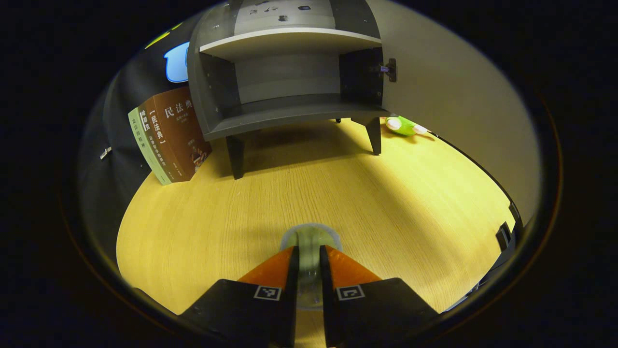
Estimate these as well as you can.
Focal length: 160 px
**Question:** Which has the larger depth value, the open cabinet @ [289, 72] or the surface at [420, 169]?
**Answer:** The open cabinet @ [289, 72]

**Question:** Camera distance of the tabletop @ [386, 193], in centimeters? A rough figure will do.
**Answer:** Roughly 26 cm

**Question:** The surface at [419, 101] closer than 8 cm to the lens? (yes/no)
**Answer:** No

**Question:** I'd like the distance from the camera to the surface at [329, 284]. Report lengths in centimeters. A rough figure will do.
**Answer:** Roughly 7 cm

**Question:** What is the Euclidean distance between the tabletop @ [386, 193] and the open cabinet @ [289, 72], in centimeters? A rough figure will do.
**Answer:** Roughly 50 cm

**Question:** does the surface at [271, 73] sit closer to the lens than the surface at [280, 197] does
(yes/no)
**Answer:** No

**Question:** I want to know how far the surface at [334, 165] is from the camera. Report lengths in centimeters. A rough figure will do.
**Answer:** Roughly 33 cm

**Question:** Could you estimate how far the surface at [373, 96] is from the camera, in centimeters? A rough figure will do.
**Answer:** Roughly 29 cm

